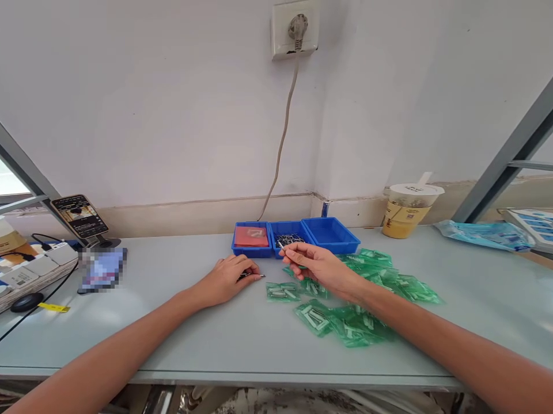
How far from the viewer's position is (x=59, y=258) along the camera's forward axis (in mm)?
353

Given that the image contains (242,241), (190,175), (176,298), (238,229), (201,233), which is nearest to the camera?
(176,298)

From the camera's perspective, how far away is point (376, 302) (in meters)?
0.300

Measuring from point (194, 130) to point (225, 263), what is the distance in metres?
0.556

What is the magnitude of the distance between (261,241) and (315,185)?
0.298m

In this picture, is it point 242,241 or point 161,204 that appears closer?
point 242,241

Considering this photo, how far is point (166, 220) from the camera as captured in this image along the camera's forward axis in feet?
1.972

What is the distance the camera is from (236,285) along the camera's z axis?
0.340m

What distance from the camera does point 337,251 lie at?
1.582 feet

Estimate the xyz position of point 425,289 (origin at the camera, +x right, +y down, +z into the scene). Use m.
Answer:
(0.253, 0.196, 0.384)

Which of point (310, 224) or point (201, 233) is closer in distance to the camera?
point (310, 224)

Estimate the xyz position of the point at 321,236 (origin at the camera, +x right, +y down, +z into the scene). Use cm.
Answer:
(12.0, 11.4, 56.1)

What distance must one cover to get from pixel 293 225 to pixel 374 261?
0.218 m

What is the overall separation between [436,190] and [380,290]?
343 mm

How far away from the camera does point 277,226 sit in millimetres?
563

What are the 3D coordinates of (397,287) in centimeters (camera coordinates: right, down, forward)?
(21.1, 19.6, 38.2)

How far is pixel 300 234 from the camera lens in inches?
21.76

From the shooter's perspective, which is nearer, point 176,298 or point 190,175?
point 176,298

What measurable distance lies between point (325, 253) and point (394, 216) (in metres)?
0.282

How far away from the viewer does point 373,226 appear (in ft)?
2.056

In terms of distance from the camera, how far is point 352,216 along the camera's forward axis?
59.7 centimetres

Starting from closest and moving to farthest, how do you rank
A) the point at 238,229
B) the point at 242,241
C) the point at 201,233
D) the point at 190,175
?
the point at 242,241
the point at 238,229
the point at 190,175
the point at 201,233

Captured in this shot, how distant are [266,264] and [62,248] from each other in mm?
527
